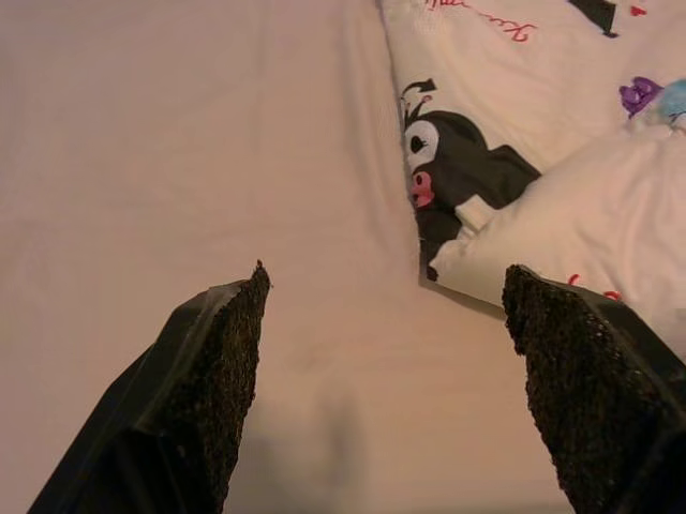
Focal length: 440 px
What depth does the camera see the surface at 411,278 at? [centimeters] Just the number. 40.5
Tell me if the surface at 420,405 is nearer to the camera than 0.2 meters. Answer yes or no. No.
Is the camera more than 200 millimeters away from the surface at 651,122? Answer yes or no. Yes.
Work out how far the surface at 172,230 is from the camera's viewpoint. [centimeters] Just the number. 42.4
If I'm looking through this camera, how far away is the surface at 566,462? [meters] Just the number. 0.079
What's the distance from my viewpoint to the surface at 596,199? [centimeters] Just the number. 35.0
